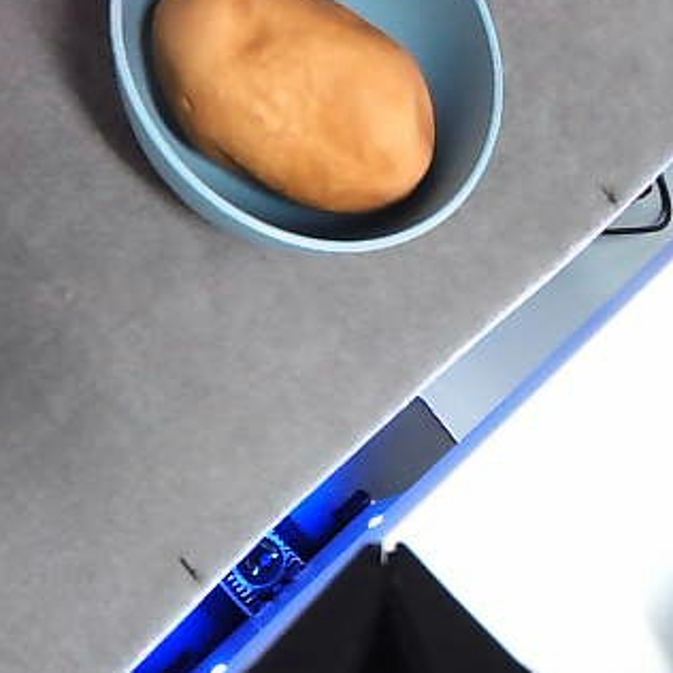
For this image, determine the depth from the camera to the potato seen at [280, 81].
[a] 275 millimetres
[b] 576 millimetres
a
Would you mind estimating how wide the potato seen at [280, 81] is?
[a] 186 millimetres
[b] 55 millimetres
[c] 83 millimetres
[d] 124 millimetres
b
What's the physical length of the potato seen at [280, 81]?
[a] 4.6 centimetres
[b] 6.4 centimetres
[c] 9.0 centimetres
c
